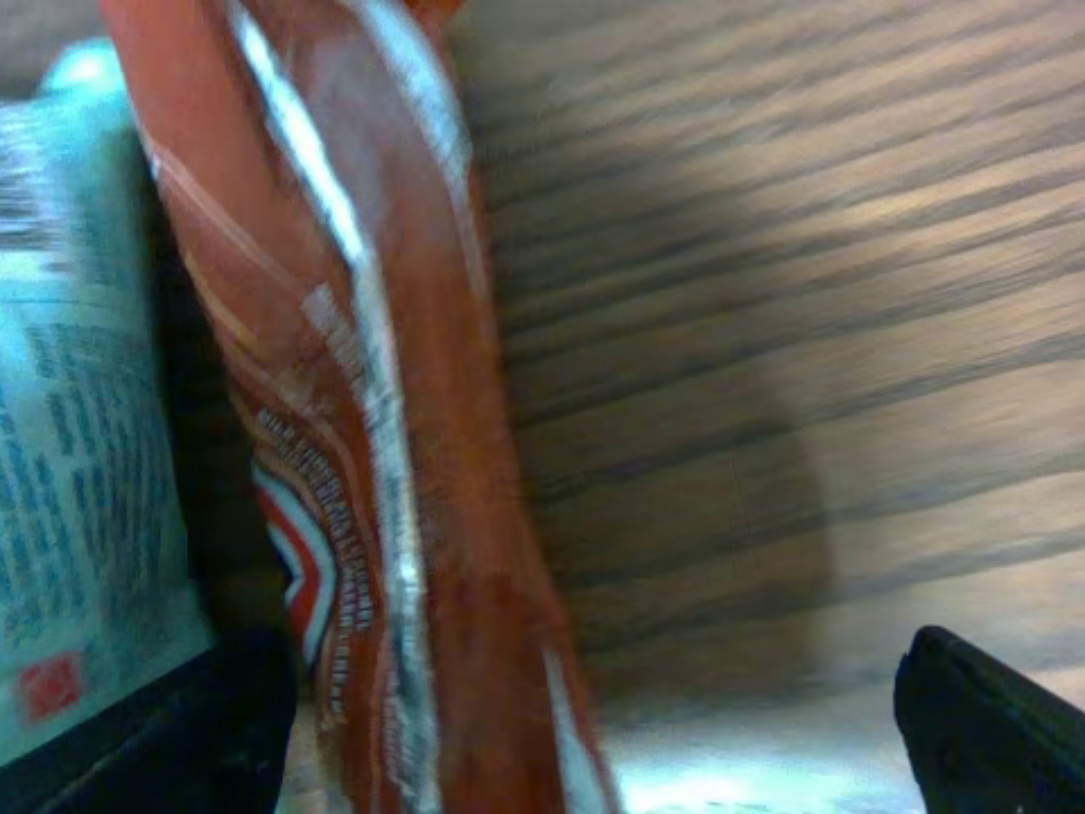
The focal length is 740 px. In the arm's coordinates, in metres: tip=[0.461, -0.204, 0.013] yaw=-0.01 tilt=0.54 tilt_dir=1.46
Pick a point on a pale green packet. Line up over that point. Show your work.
Pale green packet: pixel (30, 598)
Going straight down, the gripper lands at: (576, 638)
Gap right in the picture ≈ -0.055 m
Gap up in the picture ≈ 0.012 m
Picture right, in the arm's axes = (cos(yaw), sin(yaw)) = (cos(-0.01), sin(-0.01)) = (1.000, -0.010)
Picture up, in the arm's axes = (-sin(yaw), cos(yaw)) = (0.010, 1.000)
Move = gap right * picture right + gap up * picture up = -0.055 * (1.000, -0.010) + 0.012 * (0.010, 1.000) = (-0.055, 0.013) m
New position = tip + move = (0.461, -0.204) + (-0.055, 0.013) = (0.406, -0.191) m
Distance to move = sqrt((-0.055)^2 + 0.013^2) = 0.057 m
Lined up to begin with (within 0.02 m)? 0.057 >= 0.02, so no
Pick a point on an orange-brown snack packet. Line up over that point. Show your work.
Orange-brown snack packet: pixel (297, 109)
Going straight down, the gripper lands at: (576, 638)
Gap right in the picture ≈ -0.033 m
Gap up in the picture ≈ 0.064 m
Picture right, in the arm's axes = (cos(yaw), sin(yaw)) = (cos(-0.01), sin(-0.01)) = (1.000, -0.010)
Picture up, in the arm's axes = (-sin(yaw), cos(yaw)) = (0.010, 1.000)
Move = gap right * picture right + gap up * picture up = -0.033 * (1.000, -0.010) + 0.064 * (0.010, 1.000) = (-0.032, 0.064) m
New position = tip + move = (0.461, -0.204) + (-0.032, 0.064) = (0.429, -0.140) m
Distance to move = sqrt((-0.032)^2 + 0.064^2) = 0.072 m
Lined up to begin with (within 0.02 m)? 0.072 >= 0.02, so no
